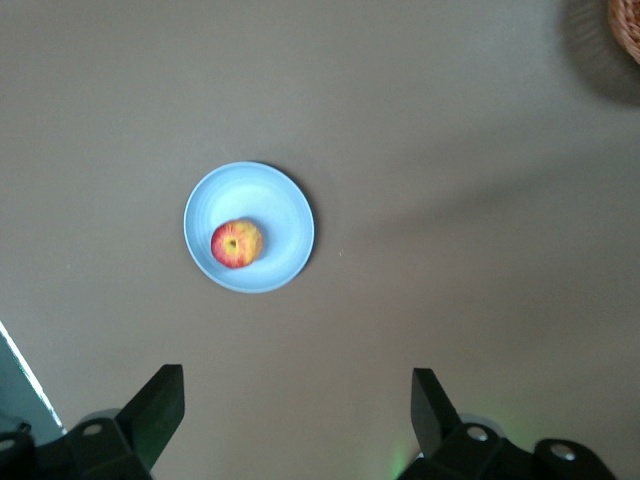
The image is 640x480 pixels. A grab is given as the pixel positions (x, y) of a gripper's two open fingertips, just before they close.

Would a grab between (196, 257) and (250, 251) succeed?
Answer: No

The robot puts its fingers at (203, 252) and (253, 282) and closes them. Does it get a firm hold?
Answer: No

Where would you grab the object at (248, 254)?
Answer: [[219, 218], [259, 263]]

